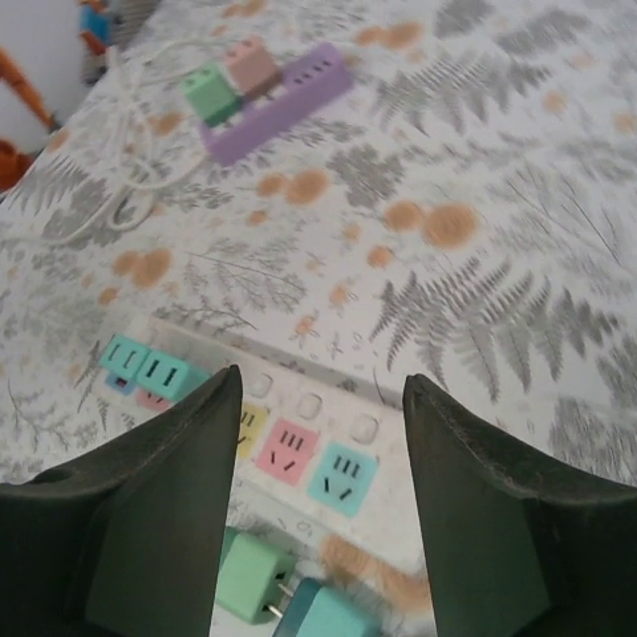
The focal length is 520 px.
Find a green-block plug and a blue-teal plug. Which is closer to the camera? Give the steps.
Green-block plug: at (209, 93), depth ≈ 49.8 cm
Blue-teal plug: at (323, 615), depth ≈ 27.3 cm
Comparison: 27.3 < 49.8
Answer: blue-teal plug
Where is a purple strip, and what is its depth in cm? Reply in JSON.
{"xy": [292, 100], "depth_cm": 50.6}
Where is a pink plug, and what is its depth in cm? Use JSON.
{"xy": [252, 64], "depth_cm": 49.0}
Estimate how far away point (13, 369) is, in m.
0.531
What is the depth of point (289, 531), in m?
0.330
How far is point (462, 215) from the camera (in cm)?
38.9
